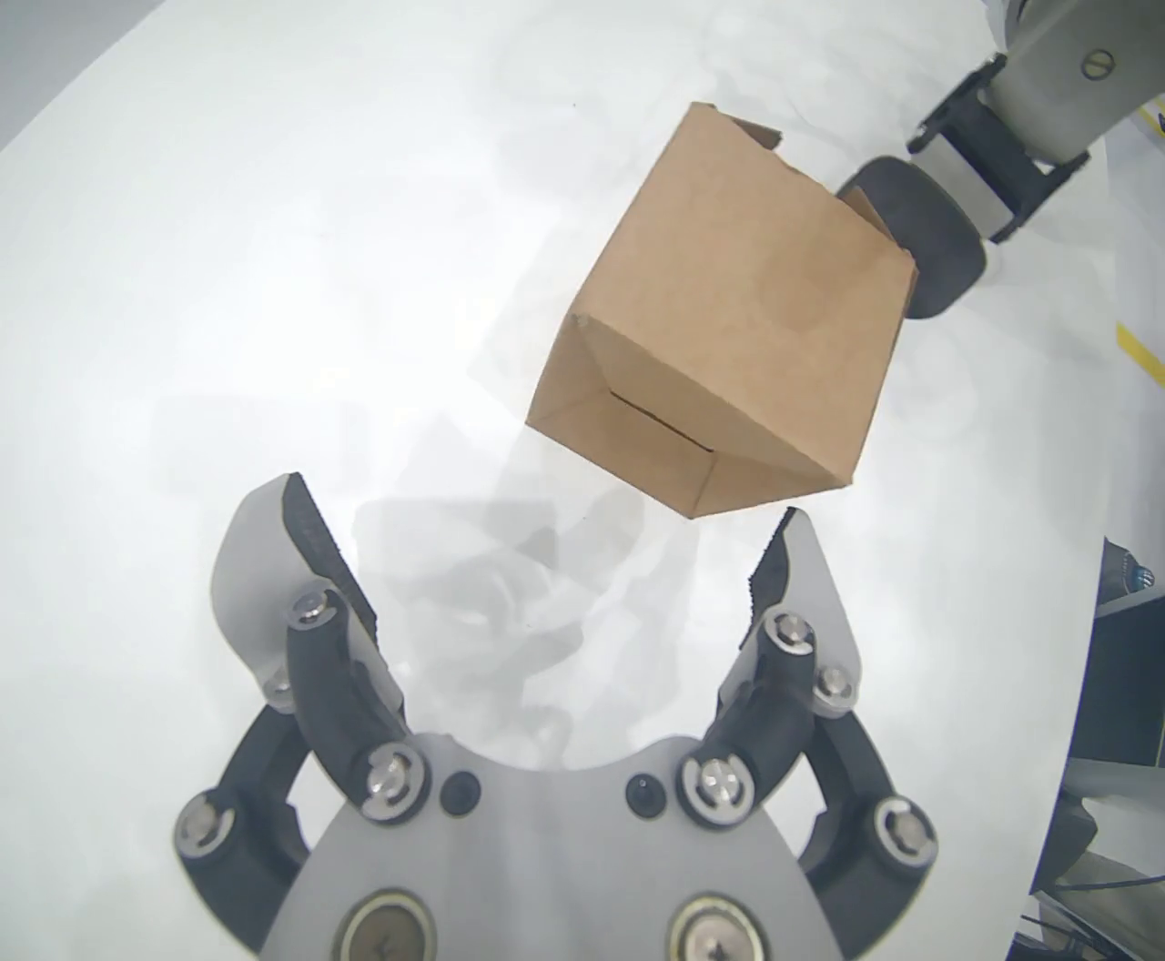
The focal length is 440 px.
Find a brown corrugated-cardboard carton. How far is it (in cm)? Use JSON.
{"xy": [717, 361], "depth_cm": 10.3}
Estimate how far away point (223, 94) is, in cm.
16.9
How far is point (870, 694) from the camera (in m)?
0.186
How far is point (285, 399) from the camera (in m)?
0.155
